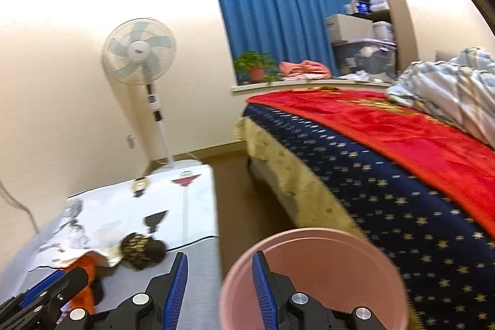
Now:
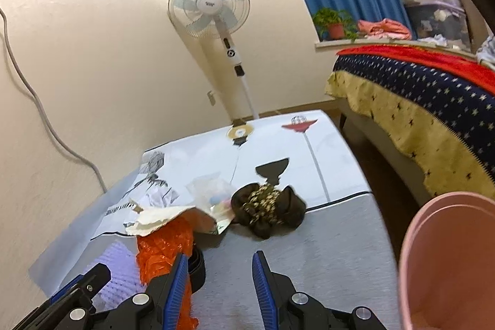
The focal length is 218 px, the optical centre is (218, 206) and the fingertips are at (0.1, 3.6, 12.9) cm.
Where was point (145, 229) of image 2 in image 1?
[66, 263]
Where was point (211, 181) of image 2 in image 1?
[111, 229]
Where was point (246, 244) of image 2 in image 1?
[130, 273]
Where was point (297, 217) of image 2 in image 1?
[159, 255]
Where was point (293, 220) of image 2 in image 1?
[156, 258]
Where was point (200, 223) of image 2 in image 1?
[99, 260]
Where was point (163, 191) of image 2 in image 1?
[79, 236]
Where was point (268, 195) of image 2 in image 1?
[140, 241]
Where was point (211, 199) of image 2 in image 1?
[109, 243]
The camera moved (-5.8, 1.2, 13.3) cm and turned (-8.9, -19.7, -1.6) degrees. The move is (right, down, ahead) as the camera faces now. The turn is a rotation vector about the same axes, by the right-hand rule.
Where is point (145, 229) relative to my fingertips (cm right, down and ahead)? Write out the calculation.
Same point in image 1: (66, 263)
Lens distortion: too large to triangulate
Depth by eye ≈ 18.4 cm
Right of the camera ≈ -6.5 cm
Down from the camera ≈ 2.1 cm
From the fingertips = (right, down, depth) − fingertips = (-6.5, 2.1, 18.4) − (0.1, 3.6, 12.9) = (-6.6, -1.5, 5.5) cm
Between the fingers? no
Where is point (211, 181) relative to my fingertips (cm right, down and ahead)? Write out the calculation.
Same point in image 1: (111, 229)
Lens distortion: too large to triangulate
Depth by eye ≈ 34.3 cm
Right of the camera = (x − centre x) × depth ÷ focal length = (211 − 218) × 34.3 ÷ 218 = -1.1 cm
Down from the camera = (y − centre y) × depth ÷ focal length = (181 − 206) × 34.3 ÷ 218 = -3.9 cm
From the fingertips = (right, down, depth) − fingertips = (-1.1, -3.9, 34.3) − (0.1, 3.6, 12.9) = (-1.2, -7.5, 21.4) cm
Between the fingers? no
